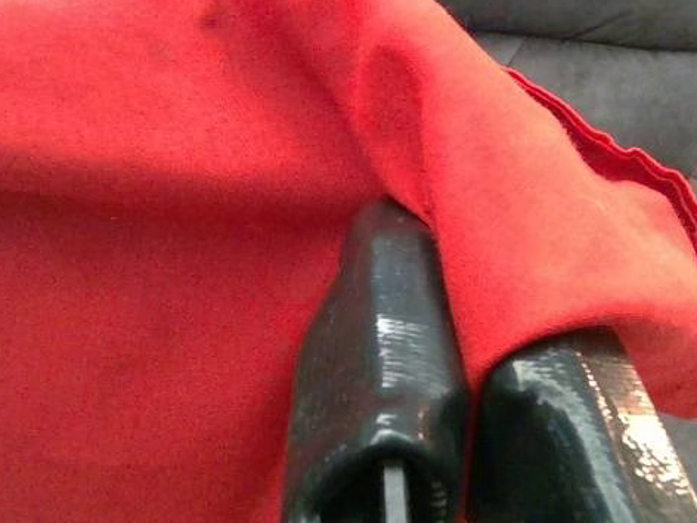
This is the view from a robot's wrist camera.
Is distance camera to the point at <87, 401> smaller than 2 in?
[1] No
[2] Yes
[1] No
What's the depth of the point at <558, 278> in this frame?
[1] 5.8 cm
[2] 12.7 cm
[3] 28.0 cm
[1] 5.8 cm
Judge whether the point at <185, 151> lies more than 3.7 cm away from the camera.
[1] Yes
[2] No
[1] Yes
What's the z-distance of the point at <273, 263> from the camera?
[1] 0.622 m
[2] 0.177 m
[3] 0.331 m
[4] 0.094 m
[4] 0.094 m
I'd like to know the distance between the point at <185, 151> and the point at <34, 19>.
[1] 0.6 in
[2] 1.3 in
[2] 1.3 in
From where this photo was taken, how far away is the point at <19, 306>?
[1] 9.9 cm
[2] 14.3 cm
[1] 9.9 cm
